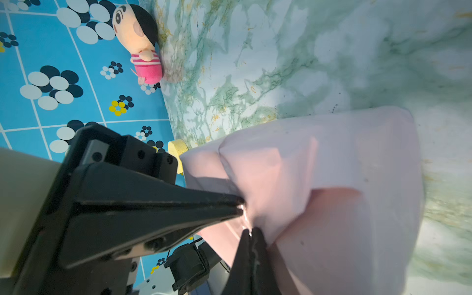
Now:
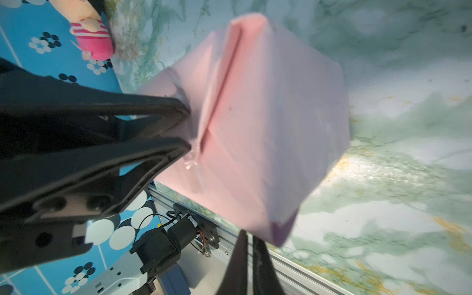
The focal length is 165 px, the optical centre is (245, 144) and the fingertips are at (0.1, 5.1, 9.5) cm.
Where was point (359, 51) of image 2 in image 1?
[439, 97]
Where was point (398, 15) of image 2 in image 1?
out of view
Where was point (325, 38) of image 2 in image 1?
[390, 78]
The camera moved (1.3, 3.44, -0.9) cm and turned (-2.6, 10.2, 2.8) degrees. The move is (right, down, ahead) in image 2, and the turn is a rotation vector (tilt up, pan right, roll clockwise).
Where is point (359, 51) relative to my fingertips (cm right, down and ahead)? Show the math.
In image 1: (439, 97)
Lens distortion: small, but non-square pixels can throw off triangulation
Depth by eye ≈ 14.6 cm
Right of the camera ≈ 10.1 cm
Down from the camera ≈ -7.6 cm
From the fingertips = (right, down, depth) - fingertips = (10.1, -7.6, 14.6) - (0.1, 5.1, 9.5) = (10.0, -12.7, 5.1) cm
Between the fingers? no
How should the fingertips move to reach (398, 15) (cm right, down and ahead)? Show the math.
In image 1: out of view, so can't triangulate
Depth by eye ≈ 12.6 cm
Right of the camera ≈ 11.7 cm
Down from the camera ≈ -9.3 cm
From the fingertips = (right, down, depth) - fingertips = (11.7, -9.3, 12.6) - (0.1, 5.1, 9.5) = (11.6, -14.4, 3.1) cm
Between the fingers? no
